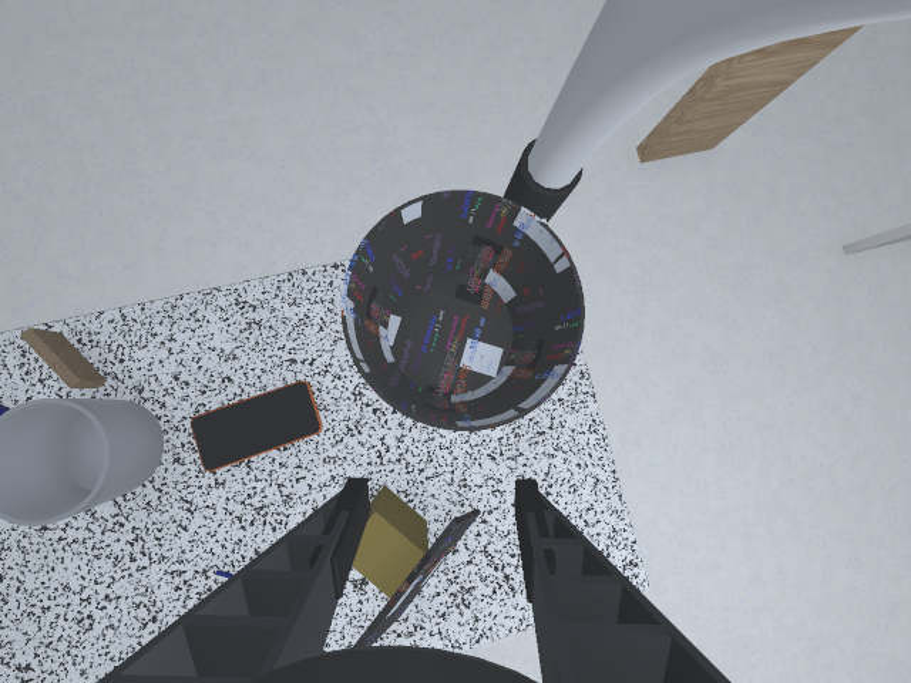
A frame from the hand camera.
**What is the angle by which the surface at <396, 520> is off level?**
approximately 89 degrees

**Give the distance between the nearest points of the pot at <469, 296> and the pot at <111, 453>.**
approximately 267 millimeters

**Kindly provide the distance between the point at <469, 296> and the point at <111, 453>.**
approximately 427 millimeters

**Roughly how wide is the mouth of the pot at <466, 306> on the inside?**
approximately 218 millimeters

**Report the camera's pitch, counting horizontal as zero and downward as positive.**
approximately 81 degrees

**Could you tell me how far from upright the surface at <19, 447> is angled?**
approximately 2 degrees

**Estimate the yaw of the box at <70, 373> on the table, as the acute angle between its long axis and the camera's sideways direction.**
approximately 45 degrees

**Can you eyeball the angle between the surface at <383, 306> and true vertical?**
approximately 11 degrees

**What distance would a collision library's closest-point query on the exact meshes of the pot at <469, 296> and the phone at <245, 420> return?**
approximately 104 millimeters

